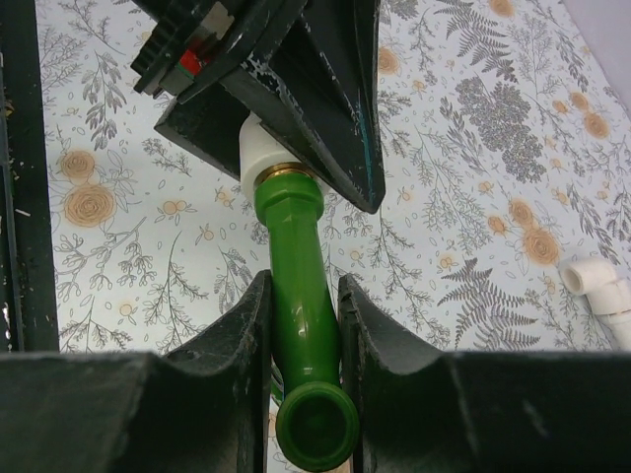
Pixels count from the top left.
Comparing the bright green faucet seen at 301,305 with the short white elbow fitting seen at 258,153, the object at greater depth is the short white elbow fitting.
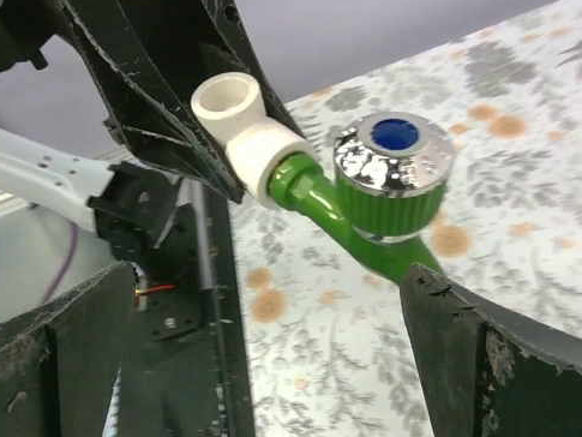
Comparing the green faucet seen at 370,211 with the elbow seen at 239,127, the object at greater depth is the elbow.
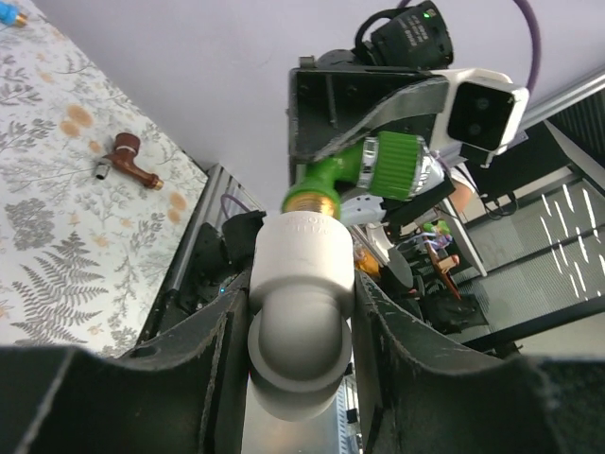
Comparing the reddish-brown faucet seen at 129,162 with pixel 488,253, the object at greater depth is pixel 488,253.
